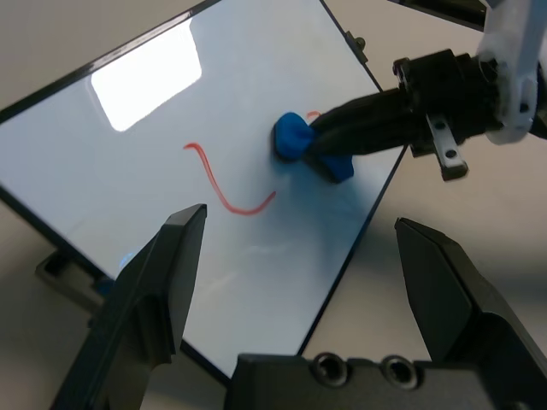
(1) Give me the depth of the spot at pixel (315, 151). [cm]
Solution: 25.4 cm
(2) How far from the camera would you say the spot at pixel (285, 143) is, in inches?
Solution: 9.3 in
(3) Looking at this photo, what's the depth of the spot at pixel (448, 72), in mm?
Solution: 219 mm
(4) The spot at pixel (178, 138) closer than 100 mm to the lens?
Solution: no
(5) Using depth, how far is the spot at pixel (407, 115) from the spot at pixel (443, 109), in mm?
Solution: 22 mm
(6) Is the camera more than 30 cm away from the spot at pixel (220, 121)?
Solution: no
